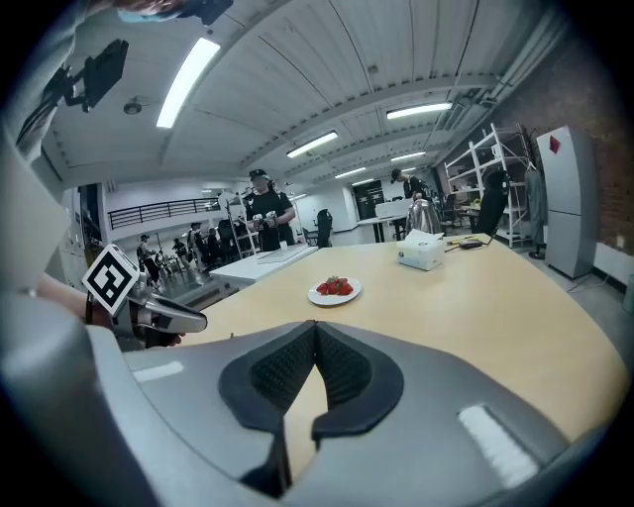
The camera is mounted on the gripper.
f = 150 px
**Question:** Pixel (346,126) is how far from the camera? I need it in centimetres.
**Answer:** Depth: 268.8 centimetres.

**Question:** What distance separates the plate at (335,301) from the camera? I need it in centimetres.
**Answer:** Its depth is about 35.8 centimetres.

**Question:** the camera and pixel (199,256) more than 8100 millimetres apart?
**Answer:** no

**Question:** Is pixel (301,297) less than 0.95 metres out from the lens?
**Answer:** yes

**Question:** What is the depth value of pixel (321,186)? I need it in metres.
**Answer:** Approximately 4.867 metres.

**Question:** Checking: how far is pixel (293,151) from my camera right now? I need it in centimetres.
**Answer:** Its depth is about 278.2 centimetres.

